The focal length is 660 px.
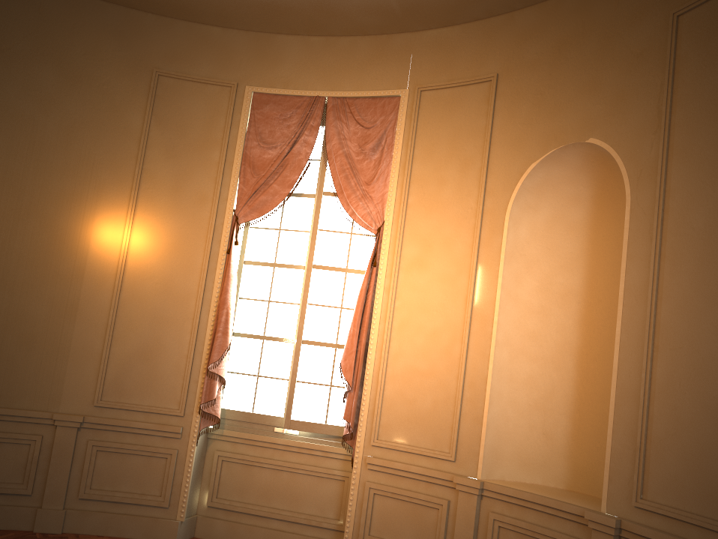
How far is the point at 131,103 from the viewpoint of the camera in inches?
223

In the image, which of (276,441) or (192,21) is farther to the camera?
(192,21)

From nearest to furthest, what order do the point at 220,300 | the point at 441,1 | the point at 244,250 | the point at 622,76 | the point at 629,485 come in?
the point at 629,485 < the point at 622,76 < the point at 441,1 < the point at 220,300 < the point at 244,250

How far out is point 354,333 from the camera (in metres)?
5.04

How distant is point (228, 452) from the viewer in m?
5.48

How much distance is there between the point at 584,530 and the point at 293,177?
3.46 meters

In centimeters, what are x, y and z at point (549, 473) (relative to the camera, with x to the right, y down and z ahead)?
(129, 138, 440)

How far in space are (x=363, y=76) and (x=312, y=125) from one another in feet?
1.90

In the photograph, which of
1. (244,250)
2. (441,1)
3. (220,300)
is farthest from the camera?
(244,250)

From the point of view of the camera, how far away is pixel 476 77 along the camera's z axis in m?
5.02

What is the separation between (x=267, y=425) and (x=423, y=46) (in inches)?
130

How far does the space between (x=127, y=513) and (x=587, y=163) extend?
433 cm

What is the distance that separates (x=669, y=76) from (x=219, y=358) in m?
3.69

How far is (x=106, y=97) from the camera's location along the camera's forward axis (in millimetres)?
5622

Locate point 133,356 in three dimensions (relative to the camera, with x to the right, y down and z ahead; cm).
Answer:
(-180, 70, 539)

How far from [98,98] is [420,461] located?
3.89 meters

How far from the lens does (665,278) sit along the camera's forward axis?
139 inches

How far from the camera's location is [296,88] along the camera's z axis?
571 centimetres

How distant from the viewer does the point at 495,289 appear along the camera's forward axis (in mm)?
4558

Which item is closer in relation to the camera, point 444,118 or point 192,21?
point 444,118

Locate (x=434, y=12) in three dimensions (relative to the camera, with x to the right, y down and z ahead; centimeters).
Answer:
(58, -196, 512)

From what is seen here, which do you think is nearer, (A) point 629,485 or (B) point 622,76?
(A) point 629,485

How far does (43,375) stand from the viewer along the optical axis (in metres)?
5.25
